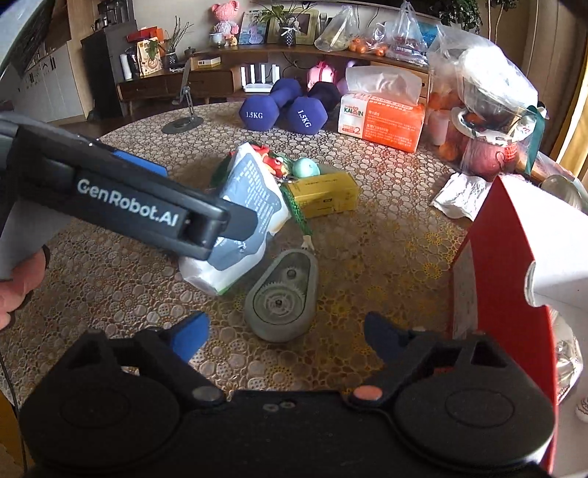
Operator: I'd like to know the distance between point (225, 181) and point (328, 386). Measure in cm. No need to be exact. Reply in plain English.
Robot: approx 16 cm
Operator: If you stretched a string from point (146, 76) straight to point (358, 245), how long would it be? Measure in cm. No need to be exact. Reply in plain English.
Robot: Approximately 226 cm.
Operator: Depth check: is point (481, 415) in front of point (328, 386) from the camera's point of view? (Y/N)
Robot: Y
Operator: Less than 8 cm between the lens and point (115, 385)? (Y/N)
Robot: Y
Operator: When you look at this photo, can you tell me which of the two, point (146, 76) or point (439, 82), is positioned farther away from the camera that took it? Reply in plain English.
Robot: Farther: point (146, 76)
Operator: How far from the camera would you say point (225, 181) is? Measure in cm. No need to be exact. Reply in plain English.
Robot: It's roughly 19 cm from the lens.
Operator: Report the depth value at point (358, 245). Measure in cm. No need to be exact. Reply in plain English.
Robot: Roughly 25 cm from the viewpoint.
